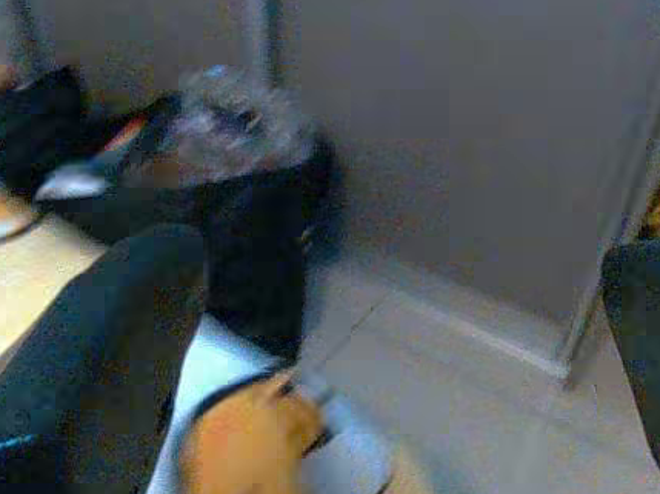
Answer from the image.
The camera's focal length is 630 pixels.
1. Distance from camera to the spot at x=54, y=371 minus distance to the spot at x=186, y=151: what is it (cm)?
-91.2 cm.
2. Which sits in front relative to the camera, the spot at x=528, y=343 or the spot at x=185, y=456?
The spot at x=185, y=456.
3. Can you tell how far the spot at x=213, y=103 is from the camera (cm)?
100.8 cm.
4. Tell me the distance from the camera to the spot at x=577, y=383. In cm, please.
96.7 cm.
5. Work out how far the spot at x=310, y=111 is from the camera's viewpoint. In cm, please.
105.6 cm.
